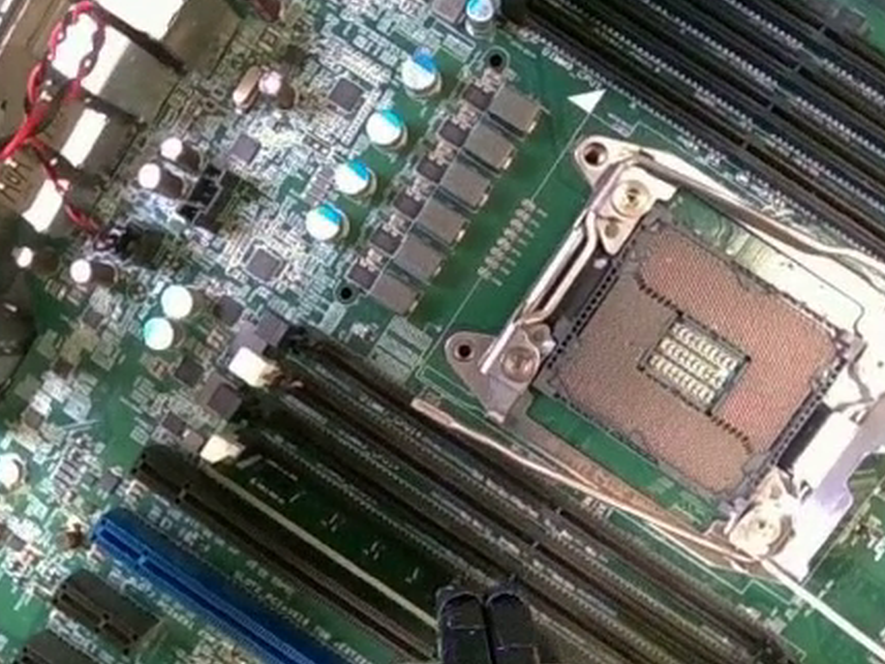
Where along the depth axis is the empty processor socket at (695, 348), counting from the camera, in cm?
~19 cm
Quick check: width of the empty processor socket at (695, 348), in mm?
~59 mm
